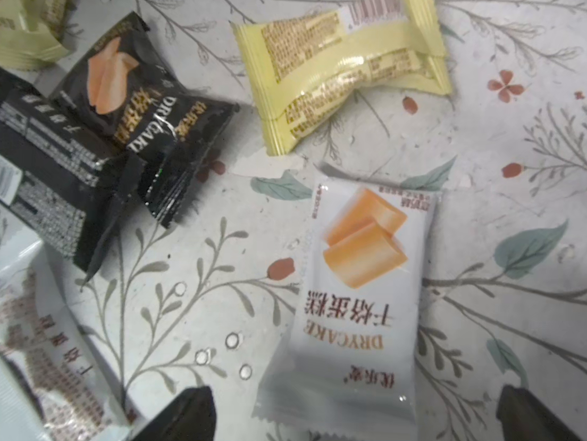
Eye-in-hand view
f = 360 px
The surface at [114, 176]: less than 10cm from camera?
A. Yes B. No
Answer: B.
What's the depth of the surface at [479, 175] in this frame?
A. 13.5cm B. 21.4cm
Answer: A.
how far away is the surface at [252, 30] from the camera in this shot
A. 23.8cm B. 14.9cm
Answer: B.
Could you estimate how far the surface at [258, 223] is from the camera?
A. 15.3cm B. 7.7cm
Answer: A.
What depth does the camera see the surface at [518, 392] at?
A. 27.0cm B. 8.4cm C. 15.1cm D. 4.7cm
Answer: B.
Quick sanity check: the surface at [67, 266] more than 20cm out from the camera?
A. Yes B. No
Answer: B.
